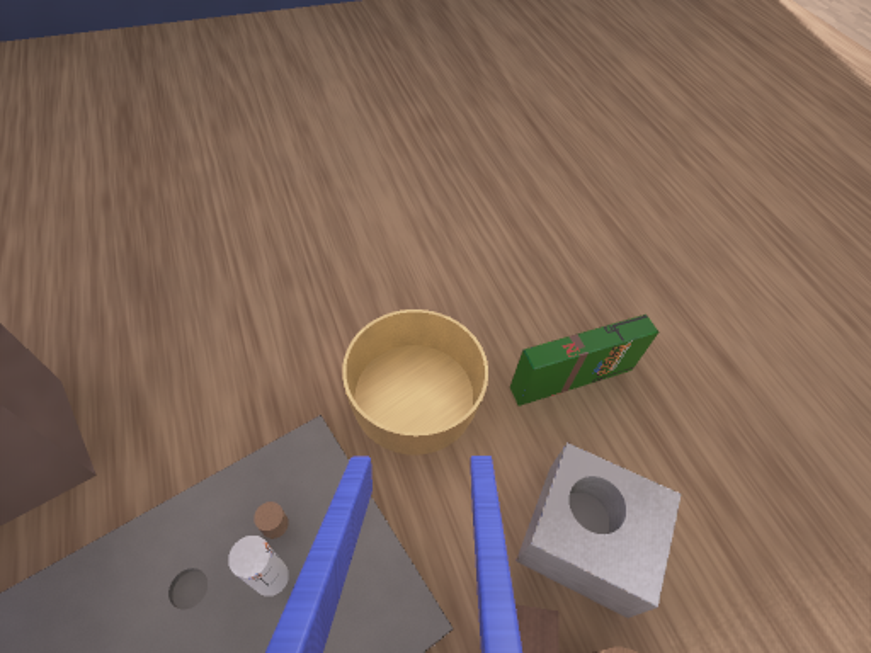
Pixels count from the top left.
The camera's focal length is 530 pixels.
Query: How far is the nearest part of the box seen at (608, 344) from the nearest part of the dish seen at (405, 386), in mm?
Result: 20 mm
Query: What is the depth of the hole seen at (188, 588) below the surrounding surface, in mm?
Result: 6 mm
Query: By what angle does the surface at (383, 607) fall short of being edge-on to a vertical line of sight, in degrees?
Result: 90°
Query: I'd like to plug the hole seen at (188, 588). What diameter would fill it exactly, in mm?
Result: 19 mm
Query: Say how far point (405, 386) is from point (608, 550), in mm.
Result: 153 mm
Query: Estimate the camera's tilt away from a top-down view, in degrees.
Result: 35°
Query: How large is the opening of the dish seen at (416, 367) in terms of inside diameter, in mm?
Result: 82 mm
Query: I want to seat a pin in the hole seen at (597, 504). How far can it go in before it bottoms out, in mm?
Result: 27 mm
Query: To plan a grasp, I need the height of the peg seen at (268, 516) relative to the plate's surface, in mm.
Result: 16 mm
